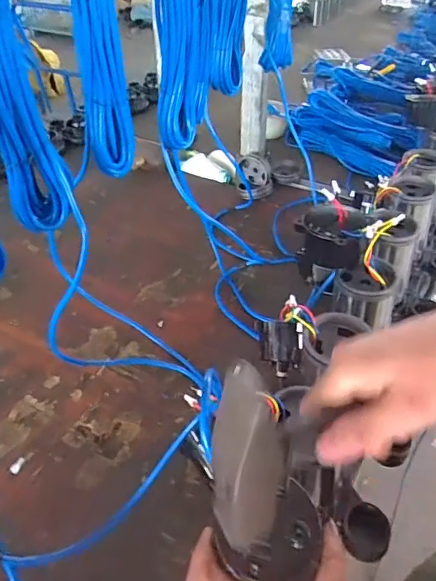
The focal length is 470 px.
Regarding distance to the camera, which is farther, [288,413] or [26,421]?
[26,421]

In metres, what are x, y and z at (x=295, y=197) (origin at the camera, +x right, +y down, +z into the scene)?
(0.209, -0.255, 1.250)

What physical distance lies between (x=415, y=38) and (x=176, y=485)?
2.46 m

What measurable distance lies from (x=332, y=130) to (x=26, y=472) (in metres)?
1.17

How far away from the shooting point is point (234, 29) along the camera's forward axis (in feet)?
2.65

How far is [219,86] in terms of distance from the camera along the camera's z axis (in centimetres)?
87.8

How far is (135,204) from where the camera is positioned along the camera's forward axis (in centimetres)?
124.6

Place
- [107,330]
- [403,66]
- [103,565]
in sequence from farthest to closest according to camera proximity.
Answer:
[403,66]
[107,330]
[103,565]

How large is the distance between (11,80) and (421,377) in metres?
0.44

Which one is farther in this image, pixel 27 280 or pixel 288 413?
pixel 27 280

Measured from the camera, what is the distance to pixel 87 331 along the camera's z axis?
3.021 ft

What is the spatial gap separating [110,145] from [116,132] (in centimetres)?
2.2

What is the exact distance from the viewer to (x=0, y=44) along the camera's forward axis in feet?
1.37

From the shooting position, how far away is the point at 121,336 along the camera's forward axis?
0.88 meters

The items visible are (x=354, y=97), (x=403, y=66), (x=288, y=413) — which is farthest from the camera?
(x=403, y=66)

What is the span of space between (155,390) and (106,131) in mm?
422

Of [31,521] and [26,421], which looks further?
[26,421]

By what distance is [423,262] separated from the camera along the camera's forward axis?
0.95 meters

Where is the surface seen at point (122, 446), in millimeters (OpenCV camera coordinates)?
(-139, 222, 729)

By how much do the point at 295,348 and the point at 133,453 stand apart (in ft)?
0.92

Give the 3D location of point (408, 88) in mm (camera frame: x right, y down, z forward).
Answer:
(689, -734, 1617)

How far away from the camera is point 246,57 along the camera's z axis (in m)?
1.03

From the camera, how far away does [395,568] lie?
1366 millimetres
